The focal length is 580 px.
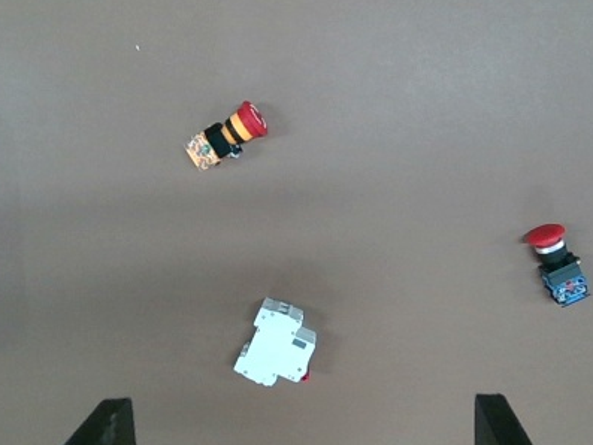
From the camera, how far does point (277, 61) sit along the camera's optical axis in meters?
0.574

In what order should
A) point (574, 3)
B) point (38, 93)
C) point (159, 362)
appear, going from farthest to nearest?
point (159, 362) → point (38, 93) → point (574, 3)

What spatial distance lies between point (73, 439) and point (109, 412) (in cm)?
1.3

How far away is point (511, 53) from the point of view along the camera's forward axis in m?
0.552

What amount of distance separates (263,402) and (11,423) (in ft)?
0.917

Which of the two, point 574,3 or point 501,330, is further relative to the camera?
point 501,330

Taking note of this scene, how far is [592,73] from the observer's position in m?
0.548

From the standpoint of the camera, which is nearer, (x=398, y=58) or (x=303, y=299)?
(x=398, y=58)

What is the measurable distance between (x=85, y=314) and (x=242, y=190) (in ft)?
0.709

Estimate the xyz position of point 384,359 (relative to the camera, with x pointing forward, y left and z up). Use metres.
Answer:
(0.617, -0.095, -0.145)

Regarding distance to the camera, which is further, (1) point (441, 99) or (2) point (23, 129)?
(2) point (23, 129)

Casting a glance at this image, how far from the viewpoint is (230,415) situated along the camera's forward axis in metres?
0.643

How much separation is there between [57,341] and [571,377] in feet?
1.812

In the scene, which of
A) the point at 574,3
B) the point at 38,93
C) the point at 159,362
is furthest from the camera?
the point at 159,362

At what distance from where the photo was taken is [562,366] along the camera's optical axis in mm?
602

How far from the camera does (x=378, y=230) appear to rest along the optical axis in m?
0.594

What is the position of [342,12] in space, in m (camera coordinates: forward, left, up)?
(0.560, -0.046, 0.207)

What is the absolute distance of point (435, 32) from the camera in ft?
1.820

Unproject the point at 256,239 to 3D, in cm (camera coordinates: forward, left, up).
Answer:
(60.6, 4.1, -1.7)

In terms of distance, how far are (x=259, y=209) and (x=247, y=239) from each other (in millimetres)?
34

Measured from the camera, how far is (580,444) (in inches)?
24.21

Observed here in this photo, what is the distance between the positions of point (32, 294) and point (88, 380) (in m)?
0.110

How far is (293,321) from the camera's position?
584 mm
